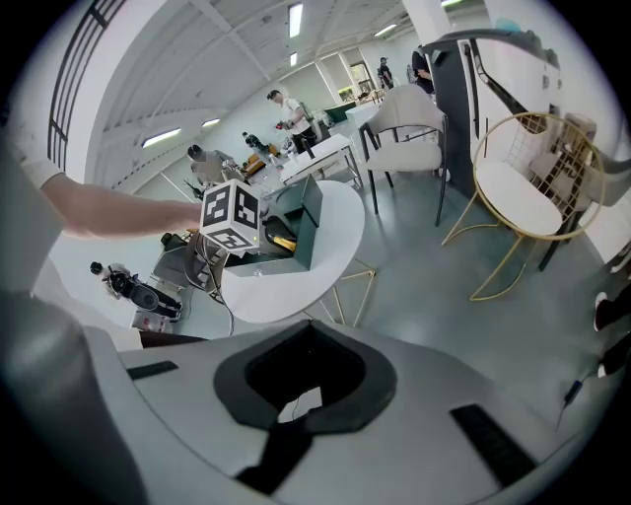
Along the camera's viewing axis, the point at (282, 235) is 0.345 meters out.
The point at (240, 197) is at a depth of 0.185 meters.
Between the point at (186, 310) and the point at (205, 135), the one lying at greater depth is the point at (205, 135).
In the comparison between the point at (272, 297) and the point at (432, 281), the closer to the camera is the point at (272, 297).
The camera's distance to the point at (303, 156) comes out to 1.364 meters.
